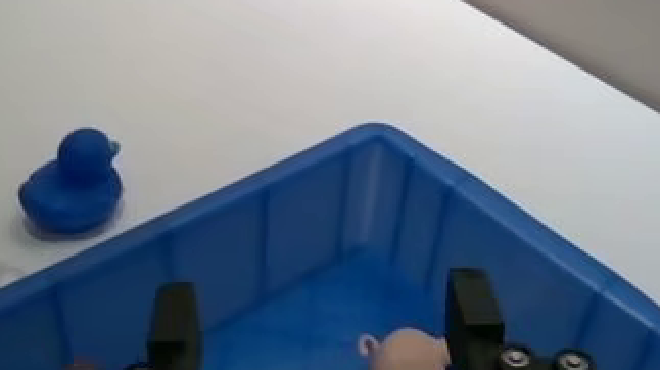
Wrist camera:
Width of the small blue toy duck @ (72,187) please.
a) 191 mm
b) 106 mm
c) 58 mm
d) 32 mm
c)
